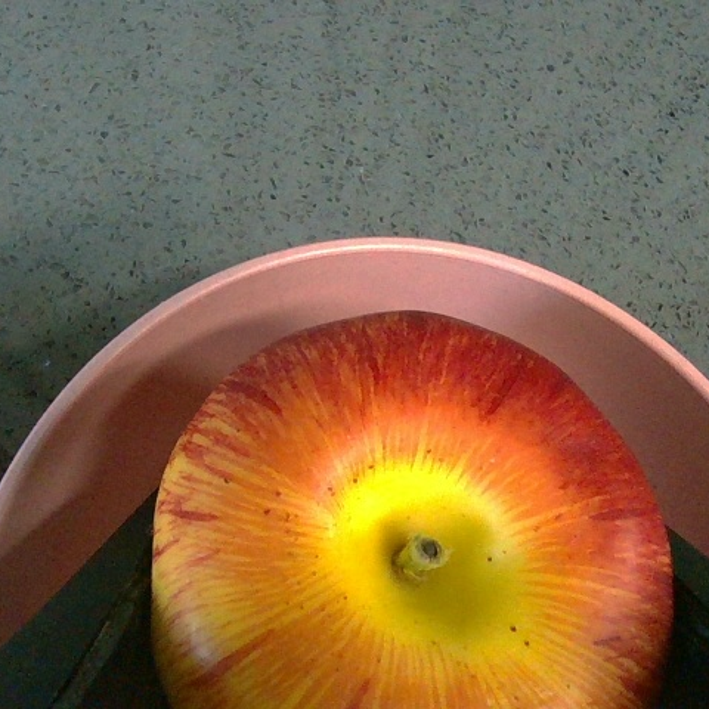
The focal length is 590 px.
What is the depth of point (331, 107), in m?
0.20
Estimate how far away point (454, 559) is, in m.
0.07
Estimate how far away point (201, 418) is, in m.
0.07
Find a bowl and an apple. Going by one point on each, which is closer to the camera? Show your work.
Bowl: at (92, 458), depth ~ 10.4 cm
Apple: at (403, 520), depth ~ 7.1 cm
Compare the depths: 7.1 < 10.4
Closer: apple
